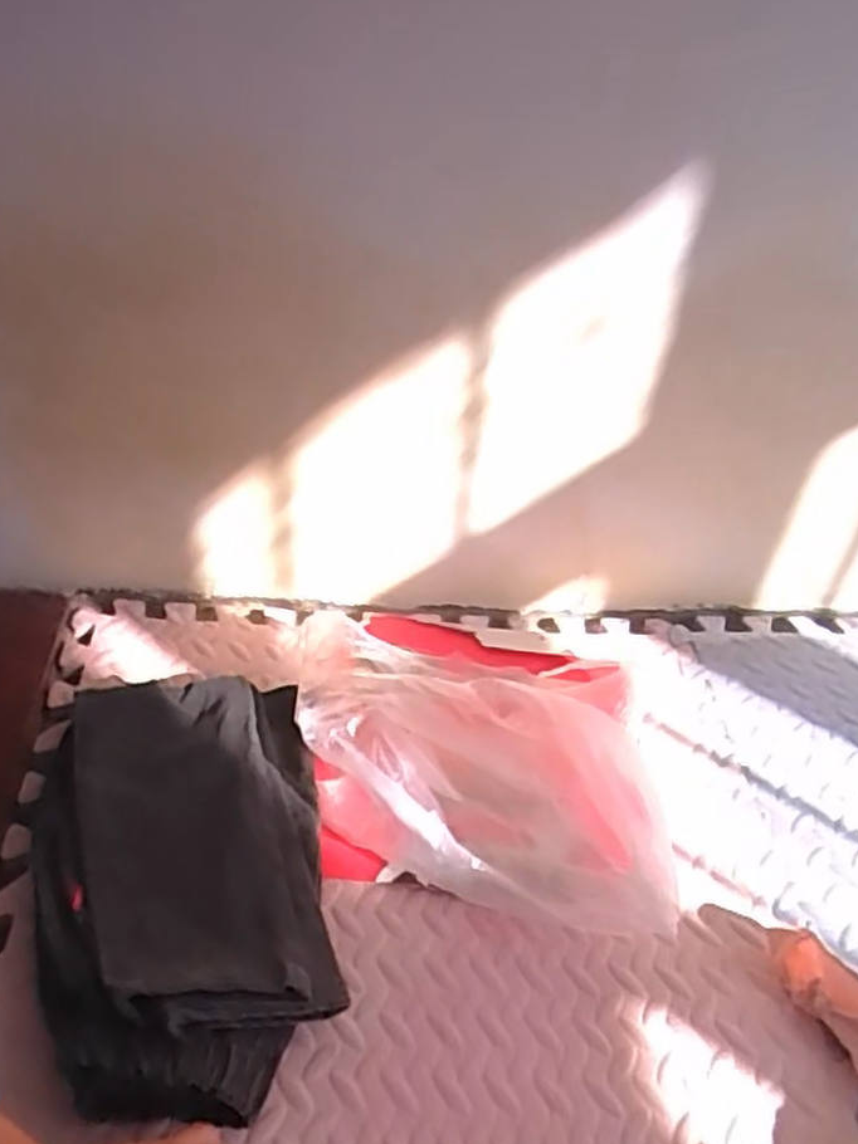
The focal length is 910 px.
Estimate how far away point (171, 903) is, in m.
0.618
